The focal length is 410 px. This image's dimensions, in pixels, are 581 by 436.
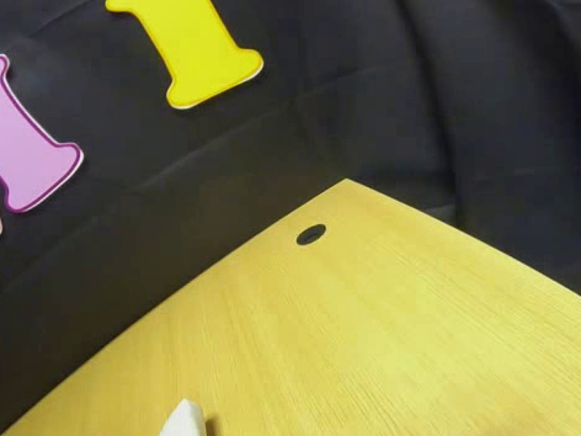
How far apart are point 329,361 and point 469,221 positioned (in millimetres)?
506

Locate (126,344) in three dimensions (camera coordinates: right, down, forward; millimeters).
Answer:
(-298, 233, 622)

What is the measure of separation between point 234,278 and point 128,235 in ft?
0.63

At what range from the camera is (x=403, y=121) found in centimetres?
66.5

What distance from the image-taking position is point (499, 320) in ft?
0.99

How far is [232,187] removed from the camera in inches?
25.54

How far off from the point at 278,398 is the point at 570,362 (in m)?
0.28

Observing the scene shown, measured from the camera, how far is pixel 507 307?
0.31 meters

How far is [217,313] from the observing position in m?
0.55

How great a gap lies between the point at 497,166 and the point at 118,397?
2.456 feet

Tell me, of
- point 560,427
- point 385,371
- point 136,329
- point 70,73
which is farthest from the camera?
point 136,329

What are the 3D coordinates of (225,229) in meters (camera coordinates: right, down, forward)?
(-0.110, 0.020, 0.672)

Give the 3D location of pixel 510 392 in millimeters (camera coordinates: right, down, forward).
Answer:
(168, 143, 237)

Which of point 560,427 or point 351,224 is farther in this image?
point 351,224

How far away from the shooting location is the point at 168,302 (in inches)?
26.29

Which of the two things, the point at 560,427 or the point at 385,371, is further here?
the point at 385,371

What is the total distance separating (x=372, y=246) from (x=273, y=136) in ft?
0.91

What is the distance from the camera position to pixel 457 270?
386 millimetres

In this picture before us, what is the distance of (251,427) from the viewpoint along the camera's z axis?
33.8 cm

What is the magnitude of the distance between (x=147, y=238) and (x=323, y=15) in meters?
0.49

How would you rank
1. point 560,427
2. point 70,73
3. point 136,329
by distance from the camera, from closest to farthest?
1. point 560,427
2. point 70,73
3. point 136,329

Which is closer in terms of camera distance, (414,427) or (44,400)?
(414,427)

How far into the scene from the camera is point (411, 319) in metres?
0.36
